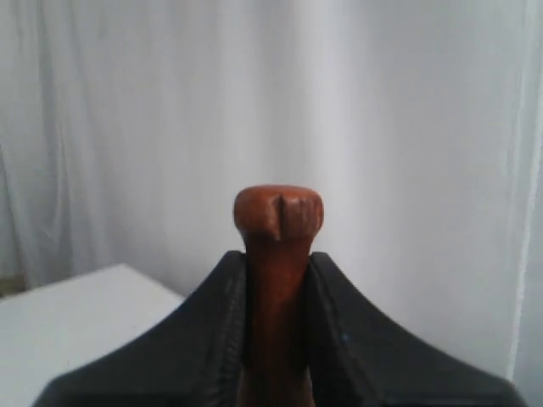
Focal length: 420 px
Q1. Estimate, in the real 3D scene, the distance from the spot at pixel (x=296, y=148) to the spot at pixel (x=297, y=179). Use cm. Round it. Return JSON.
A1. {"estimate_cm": 4}

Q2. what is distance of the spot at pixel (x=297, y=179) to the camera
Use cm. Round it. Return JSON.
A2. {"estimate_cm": 58}

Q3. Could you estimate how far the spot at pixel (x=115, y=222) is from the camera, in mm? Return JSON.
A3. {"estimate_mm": 1058}

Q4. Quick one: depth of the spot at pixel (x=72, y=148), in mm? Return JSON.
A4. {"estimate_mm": 1223}

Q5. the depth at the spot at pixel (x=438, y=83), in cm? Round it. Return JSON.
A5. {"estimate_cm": 43}

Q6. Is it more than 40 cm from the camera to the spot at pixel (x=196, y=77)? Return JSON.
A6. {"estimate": true}

